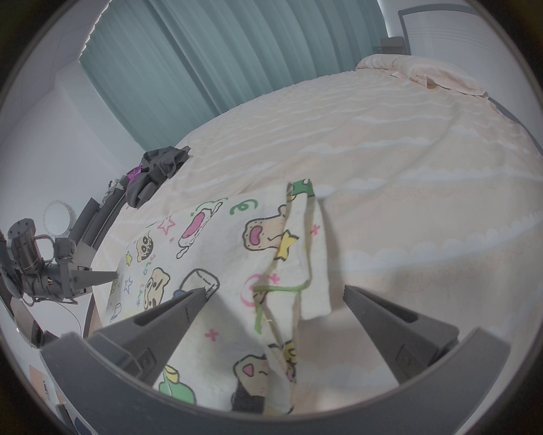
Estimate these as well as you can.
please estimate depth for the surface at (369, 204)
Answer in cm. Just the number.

11.4

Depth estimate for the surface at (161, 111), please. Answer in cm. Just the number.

129.3

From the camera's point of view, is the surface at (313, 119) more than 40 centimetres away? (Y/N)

N.

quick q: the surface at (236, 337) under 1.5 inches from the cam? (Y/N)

N.

